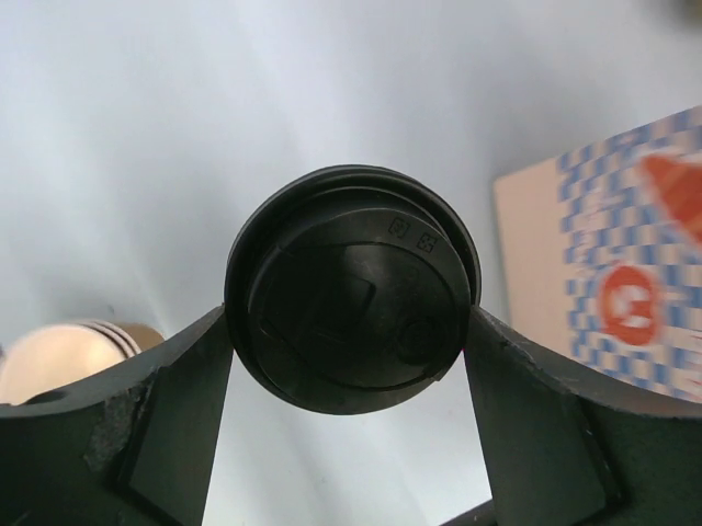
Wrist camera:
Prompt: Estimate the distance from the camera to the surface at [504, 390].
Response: 10.8 cm.

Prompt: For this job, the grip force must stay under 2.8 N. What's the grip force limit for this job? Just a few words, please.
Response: under 2.8 N

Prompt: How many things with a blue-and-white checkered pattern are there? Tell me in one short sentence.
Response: There is one checkered item.

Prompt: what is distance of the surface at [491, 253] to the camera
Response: 42.7 cm.

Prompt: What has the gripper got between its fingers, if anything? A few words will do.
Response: a cup with a black lid

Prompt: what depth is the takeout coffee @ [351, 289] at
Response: 12.8 cm.

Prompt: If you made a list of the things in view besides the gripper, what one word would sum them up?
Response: Packaging

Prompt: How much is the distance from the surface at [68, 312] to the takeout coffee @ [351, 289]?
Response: 38.0 cm.

